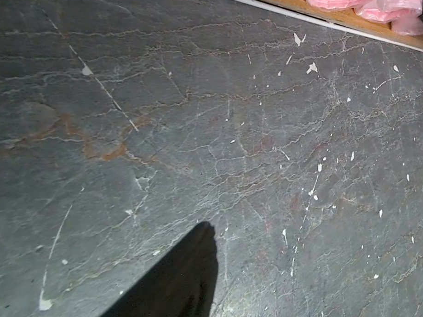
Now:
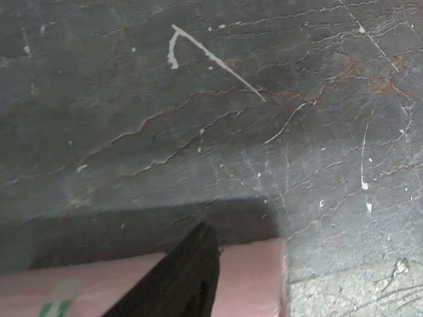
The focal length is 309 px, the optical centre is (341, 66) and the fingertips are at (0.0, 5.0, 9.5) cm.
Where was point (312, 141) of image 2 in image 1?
out of view
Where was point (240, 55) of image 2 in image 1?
out of view
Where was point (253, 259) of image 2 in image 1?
out of view
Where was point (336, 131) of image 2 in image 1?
[2, 226]
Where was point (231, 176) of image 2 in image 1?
out of view
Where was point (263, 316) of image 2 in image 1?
out of view
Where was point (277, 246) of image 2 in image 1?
out of view
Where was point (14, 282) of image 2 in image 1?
out of view
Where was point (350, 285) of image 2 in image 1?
out of view
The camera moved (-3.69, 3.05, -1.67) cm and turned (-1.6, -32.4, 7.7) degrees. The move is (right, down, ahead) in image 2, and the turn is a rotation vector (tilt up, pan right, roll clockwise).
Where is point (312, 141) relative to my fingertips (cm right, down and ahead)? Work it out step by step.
Match in image 1: out of view, so can't triangulate
Depth by eye: about 19.2 cm
Right of the camera: about -1.8 cm
Down from the camera: about 4.4 cm
Offset = (right, down, depth) - fingertips = (-1.8, 4.4, 19.2) - (0.0, 5.0, 9.5) = (-1.8, -0.6, 9.7) cm
Would closing now pinch that exact spot? no
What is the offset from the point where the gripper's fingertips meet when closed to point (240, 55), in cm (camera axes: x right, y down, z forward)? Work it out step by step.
Match in image 1: out of view, so can't triangulate
Depth by eye: about 19.2 cm
Right of the camera = (x - centre x) * depth / focal length = (240 - 341) * 19.2 / 309 = -6.3 cm
Down from the camera = (y - centre y) * depth / focal length = (55 - 66) * 19.2 / 309 = -0.7 cm
Offset = (right, down, depth) - fingertips = (-6.3, -0.7, 19.2) - (0.0, 5.0, 9.5) = (-6.3, -5.7, 9.7) cm
Would closing now pinch that exact spot? no
